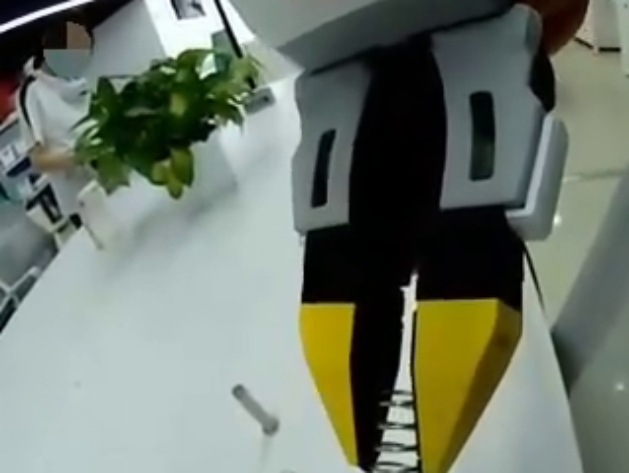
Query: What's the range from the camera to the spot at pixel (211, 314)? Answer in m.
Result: ~0.508 m
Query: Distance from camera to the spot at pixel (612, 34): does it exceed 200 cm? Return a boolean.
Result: True
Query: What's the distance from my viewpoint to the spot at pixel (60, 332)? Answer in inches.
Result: ~27.0 in
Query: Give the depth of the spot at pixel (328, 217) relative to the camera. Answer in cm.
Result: ~12.3 cm
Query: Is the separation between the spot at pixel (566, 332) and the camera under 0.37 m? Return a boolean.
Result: True
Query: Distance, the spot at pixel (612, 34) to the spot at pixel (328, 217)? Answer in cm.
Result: ~489.1 cm
